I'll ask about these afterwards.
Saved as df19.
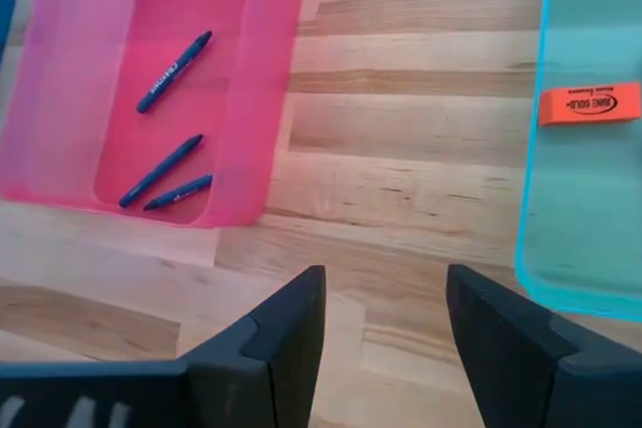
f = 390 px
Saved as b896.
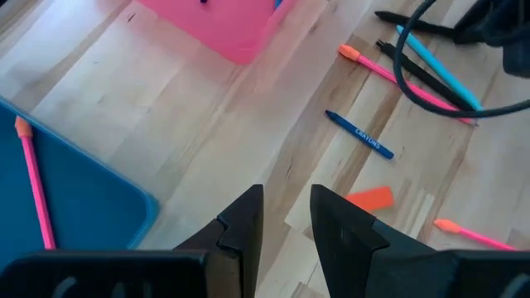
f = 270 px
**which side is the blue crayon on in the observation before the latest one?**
Left

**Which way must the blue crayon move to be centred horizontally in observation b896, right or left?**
Left

